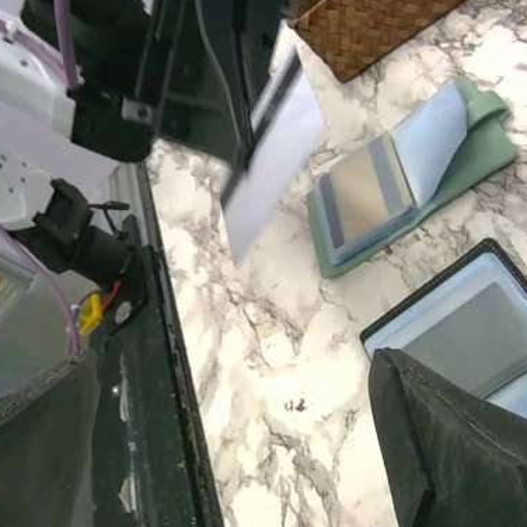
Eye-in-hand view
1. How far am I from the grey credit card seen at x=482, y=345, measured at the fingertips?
approx 19.4 cm
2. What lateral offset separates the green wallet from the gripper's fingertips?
I'd say 15.7 cm to the right.
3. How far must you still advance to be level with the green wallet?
22.2 cm in the pointing direction.
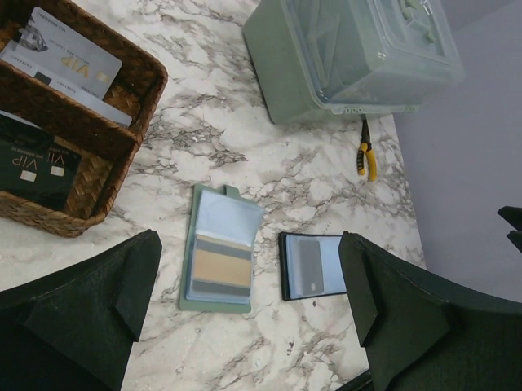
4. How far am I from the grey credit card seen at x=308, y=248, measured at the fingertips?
approx 39.0 cm
